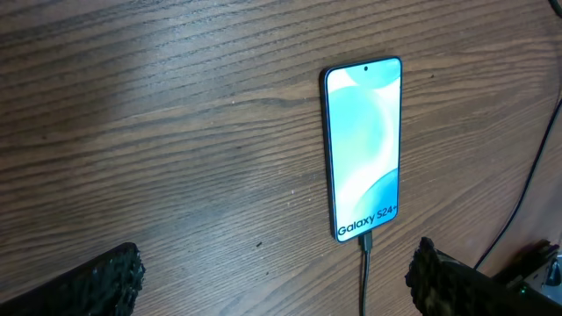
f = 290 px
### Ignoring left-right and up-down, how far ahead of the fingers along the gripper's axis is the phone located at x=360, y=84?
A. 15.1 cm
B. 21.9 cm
A. 15.1 cm

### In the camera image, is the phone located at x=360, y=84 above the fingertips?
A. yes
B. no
A. yes

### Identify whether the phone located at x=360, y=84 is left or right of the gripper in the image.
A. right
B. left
A. right

